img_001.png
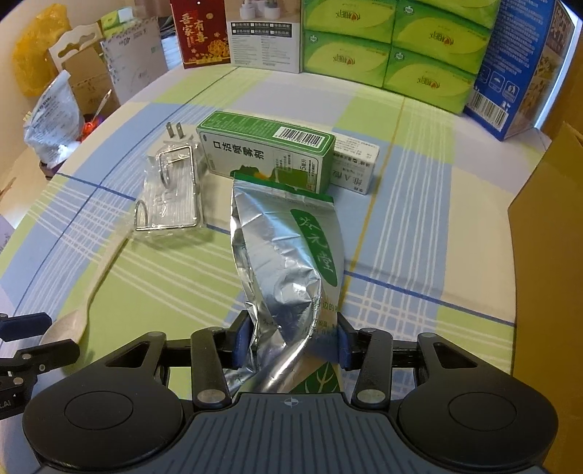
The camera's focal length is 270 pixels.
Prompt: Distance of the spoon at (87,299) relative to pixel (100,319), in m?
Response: 0.026m

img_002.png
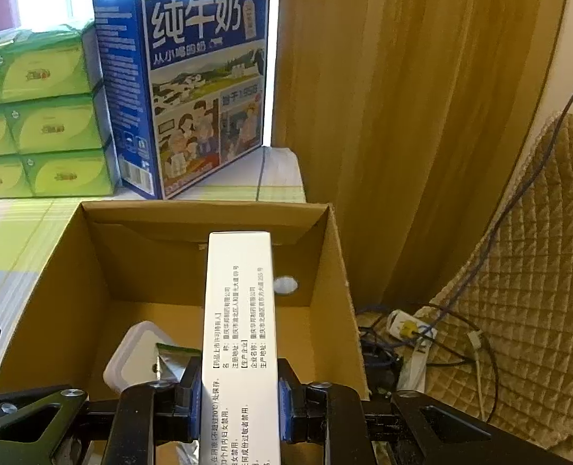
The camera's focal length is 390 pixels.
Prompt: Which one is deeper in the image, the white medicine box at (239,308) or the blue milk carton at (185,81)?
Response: The blue milk carton

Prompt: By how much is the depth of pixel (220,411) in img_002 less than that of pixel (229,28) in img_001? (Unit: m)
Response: 0.226m

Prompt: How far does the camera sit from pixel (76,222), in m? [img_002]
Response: 0.294m

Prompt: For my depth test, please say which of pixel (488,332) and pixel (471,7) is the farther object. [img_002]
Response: Pixel (488,332)

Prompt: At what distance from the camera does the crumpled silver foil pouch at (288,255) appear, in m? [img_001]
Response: 0.124m

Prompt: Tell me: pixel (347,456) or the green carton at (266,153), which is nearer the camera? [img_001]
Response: Pixel (347,456)

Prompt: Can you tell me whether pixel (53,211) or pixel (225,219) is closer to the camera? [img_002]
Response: Pixel (225,219)

